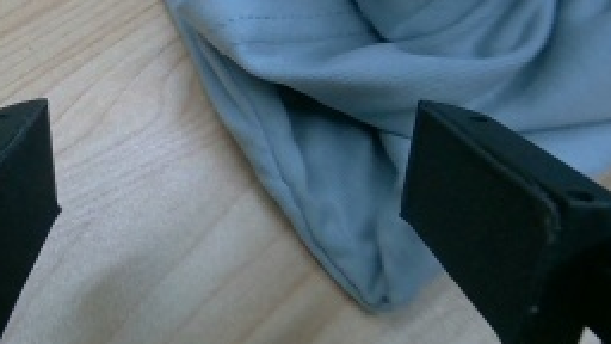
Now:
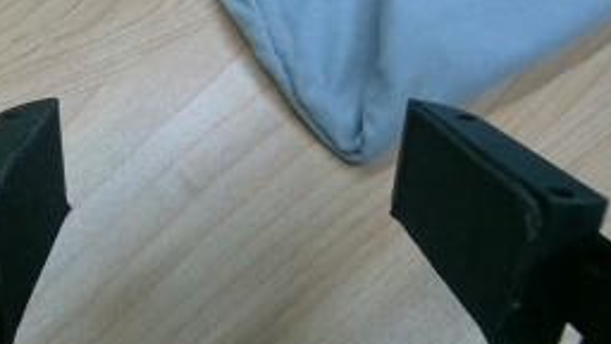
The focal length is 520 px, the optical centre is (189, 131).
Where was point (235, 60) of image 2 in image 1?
[244, 187]
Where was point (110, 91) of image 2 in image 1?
[100, 229]
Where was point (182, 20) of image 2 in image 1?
[182, 134]
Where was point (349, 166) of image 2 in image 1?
[384, 324]
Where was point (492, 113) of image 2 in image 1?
hidden
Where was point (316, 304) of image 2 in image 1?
out of view
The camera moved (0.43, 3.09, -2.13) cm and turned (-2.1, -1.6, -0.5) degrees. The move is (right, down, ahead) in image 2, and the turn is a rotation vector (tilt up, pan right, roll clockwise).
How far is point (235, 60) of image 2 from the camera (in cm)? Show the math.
In image 1: (244, 187)
Lens distortion: small
Without the rotation = (244, 187) rotated by (2.1, 1.6, 0.5) degrees = (258, 168)
Disparity in y = 168 - 60 = 108 px
Pixels from centre = 168 - 131 = 37 px
Depth = (focal length * move down - pixels from centre * move ahead) / disparity = (520 * 3.09 - 37 * (-2.13)) / 108 = (1606.8 - (-78.81)) / 108 = 1685.61 / 108 = 15.6 cm
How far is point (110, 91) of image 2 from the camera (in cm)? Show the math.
In image 1: (100, 229)
Lens distortion: small
Without the rotation = (100, 229) rotated by (2.1, 1.6, 0.5) degrees = (115, 208)
Disparity in y = 208 - 91 = 117 px
Pixels from centre = 208 - 131 = 77 px
Depth = (focal length * move down - pixels from centre * move ahead) / disparity = (520 * 3.09 - 77 * (-2.13)) / 117 = (1606.8 - (-164.01)) / 117 = 1770.81 / 117 = 15.1 cm
